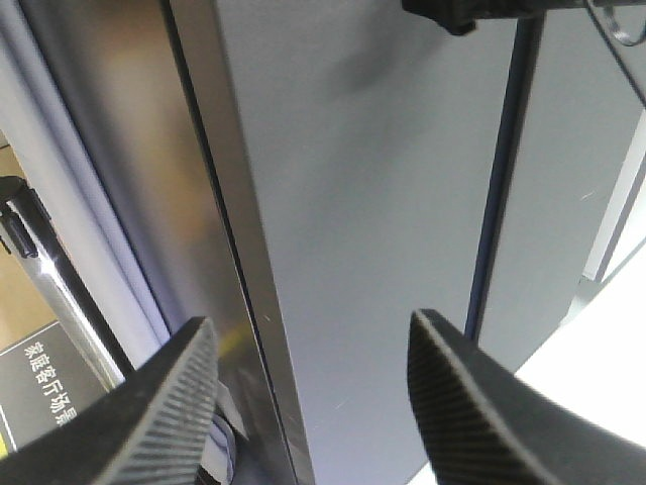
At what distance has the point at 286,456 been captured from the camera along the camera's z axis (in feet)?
2.912

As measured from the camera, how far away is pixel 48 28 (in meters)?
0.698

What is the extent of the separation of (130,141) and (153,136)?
111mm

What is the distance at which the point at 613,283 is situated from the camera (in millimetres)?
1463

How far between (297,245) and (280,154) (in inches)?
4.23

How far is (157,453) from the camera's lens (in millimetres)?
76

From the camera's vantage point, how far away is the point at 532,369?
1.296 meters

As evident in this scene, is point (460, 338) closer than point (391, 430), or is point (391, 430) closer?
point (460, 338)

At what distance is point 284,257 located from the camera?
1.614ft

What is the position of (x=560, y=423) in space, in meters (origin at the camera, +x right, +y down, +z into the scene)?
(0.036, 0.029, 0.072)

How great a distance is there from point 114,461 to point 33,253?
0.757 m

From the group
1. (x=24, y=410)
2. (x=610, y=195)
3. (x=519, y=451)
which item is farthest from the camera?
(x=24, y=410)

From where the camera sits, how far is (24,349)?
1619 millimetres

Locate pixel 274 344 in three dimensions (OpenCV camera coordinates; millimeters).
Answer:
(-43, 150, 602)

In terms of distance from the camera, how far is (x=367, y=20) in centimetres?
42.2

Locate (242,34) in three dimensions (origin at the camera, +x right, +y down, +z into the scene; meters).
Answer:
(-0.047, -0.131, 0.355)

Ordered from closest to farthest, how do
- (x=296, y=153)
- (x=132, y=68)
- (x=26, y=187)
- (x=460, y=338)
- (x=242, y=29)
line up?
(x=460, y=338), (x=242, y=29), (x=296, y=153), (x=132, y=68), (x=26, y=187)

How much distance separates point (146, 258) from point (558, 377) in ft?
3.403

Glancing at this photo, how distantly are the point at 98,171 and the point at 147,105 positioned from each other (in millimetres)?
505

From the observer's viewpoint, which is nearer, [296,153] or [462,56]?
[296,153]

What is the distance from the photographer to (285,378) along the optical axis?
64.1cm

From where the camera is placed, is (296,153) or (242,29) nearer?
(242,29)

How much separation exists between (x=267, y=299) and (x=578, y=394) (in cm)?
103.6
